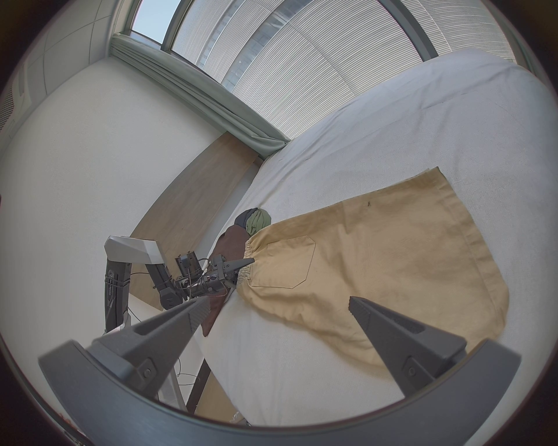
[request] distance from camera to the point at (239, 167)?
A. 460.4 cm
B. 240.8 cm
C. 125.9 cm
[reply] C.
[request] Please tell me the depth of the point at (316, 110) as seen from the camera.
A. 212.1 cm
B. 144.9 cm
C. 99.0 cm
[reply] C.
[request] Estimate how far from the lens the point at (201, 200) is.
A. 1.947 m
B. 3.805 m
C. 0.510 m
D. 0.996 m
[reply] D.
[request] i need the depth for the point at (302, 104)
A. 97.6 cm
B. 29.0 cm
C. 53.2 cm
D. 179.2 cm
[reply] A.
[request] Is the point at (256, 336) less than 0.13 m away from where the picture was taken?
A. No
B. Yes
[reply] A.
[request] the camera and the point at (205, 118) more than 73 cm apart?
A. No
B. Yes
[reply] B.
